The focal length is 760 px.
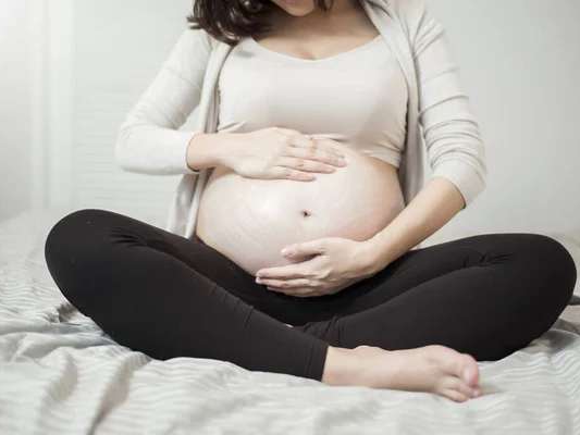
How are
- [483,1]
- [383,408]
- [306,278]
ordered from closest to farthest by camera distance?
1. [383,408]
2. [306,278]
3. [483,1]

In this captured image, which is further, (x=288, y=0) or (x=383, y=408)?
(x=288, y=0)

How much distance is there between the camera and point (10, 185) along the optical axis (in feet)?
9.10

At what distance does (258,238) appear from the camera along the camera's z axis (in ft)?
3.75

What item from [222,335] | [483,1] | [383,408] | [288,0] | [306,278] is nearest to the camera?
[383,408]

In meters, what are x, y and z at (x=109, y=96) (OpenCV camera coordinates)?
(-0.64, -0.43, 2.71)

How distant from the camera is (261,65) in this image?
128 centimetres

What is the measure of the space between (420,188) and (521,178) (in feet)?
4.76

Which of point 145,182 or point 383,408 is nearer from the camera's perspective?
point 383,408

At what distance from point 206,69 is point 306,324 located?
54 centimetres

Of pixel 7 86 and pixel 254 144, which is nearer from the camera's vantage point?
pixel 254 144

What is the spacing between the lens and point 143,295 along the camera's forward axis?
0.90 m

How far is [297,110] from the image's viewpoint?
124cm

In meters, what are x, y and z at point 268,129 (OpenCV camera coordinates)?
(-0.03, -0.14, 1.21)

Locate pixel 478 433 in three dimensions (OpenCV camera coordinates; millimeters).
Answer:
(175, 200, 703)

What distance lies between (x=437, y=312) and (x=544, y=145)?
181 cm

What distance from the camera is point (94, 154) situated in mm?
2726

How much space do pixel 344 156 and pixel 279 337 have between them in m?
0.40

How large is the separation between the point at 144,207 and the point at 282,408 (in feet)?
6.82

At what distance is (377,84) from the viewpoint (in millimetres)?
1246

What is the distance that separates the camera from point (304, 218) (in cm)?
114

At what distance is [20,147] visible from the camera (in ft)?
9.04

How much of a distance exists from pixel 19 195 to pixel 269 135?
1851 millimetres
